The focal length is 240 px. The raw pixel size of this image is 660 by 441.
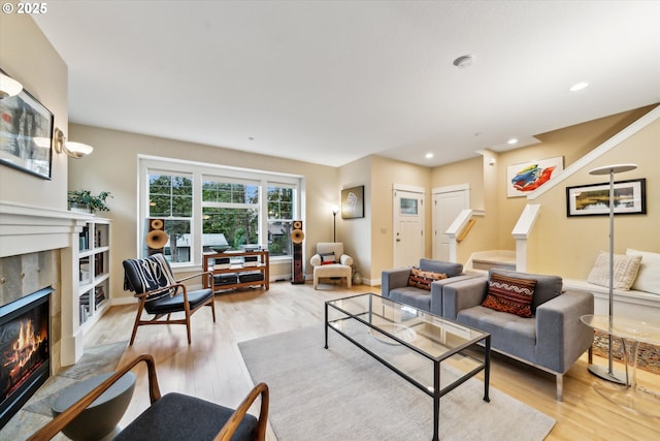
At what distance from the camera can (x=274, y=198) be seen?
17.6ft

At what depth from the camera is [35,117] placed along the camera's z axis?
67.7 inches

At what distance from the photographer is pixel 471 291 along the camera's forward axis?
2.34 m

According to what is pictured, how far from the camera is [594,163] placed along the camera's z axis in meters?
3.11

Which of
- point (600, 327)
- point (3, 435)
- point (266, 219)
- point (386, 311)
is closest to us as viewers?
point (3, 435)

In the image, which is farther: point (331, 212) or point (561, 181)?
point (331, 212)

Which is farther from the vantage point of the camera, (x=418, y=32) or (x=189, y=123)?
(x=189, y=123)

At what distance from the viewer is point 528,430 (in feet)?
4.57

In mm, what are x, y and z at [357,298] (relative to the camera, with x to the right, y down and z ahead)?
(305, 876, 2695)

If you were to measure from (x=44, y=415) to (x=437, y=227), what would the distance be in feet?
19.6

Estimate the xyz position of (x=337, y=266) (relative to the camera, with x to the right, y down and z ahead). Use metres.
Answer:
(0.15, 0.90, 4.65)

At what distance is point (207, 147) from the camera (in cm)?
436

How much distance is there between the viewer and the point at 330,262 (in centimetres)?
500

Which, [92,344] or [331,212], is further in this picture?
[331,212]

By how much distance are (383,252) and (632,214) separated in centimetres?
334

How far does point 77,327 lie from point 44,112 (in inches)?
71.6

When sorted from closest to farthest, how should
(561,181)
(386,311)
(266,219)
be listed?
(386,311)
(561,181)
(266,219)

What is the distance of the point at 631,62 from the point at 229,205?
5.50 metres

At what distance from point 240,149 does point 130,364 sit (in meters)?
4.13

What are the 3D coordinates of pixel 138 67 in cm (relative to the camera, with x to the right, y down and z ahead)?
(-175, -139, 220)

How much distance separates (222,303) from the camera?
373 centimetres

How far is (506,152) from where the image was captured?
189 inches

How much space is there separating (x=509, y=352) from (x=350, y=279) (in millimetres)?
3005
